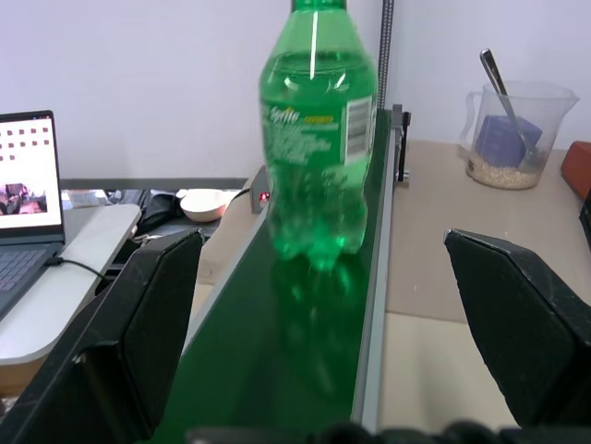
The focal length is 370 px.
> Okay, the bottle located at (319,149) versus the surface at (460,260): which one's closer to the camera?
Going with the surface at (460,260).
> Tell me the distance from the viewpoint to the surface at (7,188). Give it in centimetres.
Looks like 64.7 centimetres.
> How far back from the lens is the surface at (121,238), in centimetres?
It's 68.7 centimetres away.
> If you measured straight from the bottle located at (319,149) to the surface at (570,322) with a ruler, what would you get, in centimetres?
Best guess: 14.2 centimetres.
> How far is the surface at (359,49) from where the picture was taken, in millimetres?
Approximately 183 millimetres.
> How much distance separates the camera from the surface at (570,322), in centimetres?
6.1 centimetres.
